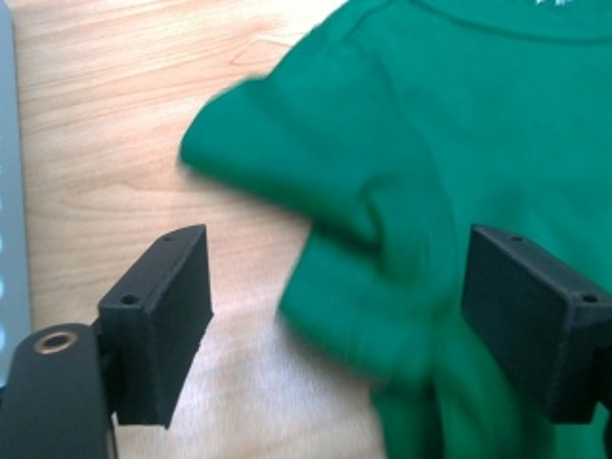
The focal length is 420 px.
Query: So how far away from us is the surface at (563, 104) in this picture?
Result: 0.176 m
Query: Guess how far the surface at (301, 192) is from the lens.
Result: 0.148 m
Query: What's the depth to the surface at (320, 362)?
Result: 0.124 m
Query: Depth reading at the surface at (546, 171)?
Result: 0.156 m
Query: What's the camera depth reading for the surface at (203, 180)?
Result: 0.155 m
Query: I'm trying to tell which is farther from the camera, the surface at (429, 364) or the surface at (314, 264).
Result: The surface at (314, 264)
